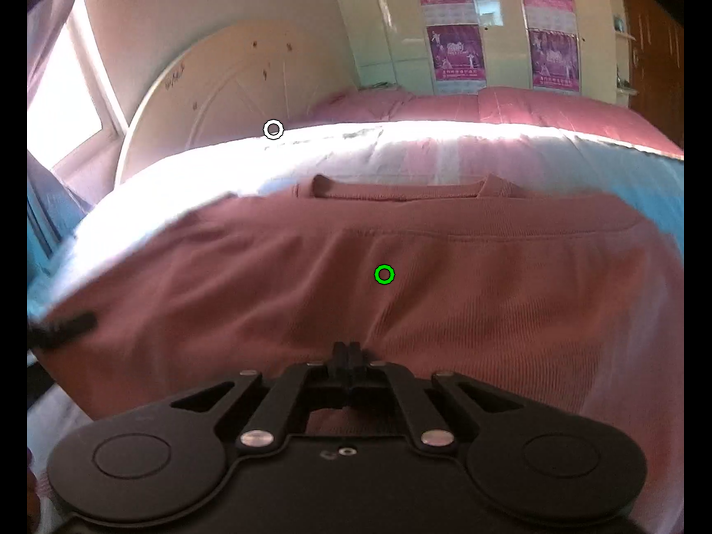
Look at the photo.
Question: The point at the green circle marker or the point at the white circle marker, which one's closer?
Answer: the point at the green circle marker

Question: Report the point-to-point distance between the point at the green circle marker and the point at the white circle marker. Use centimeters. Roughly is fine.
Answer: 131 centimeters

